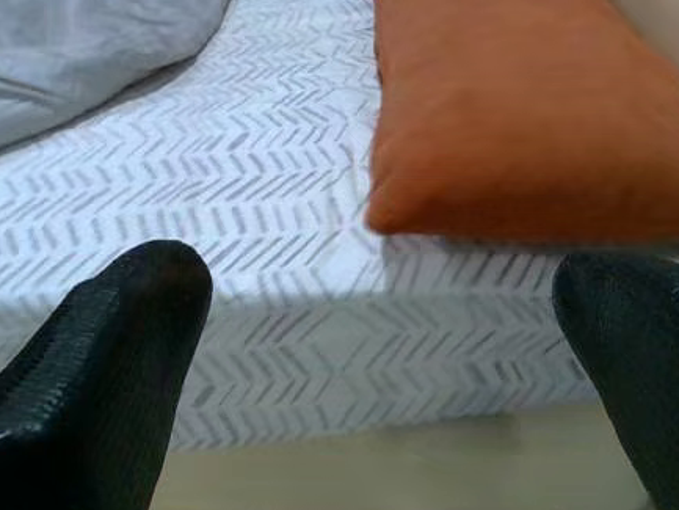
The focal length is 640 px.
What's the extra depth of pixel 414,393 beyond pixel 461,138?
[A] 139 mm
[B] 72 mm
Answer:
[A] 139 mm
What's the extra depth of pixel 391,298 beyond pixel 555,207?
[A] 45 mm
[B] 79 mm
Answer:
[B] 79 mm
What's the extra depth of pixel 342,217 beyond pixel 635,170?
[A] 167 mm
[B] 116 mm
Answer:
[B] 116 mm
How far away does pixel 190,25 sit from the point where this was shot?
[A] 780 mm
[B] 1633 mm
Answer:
[A] 780 mm
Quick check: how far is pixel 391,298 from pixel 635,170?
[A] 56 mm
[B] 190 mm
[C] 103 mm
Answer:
[B] 190 mm
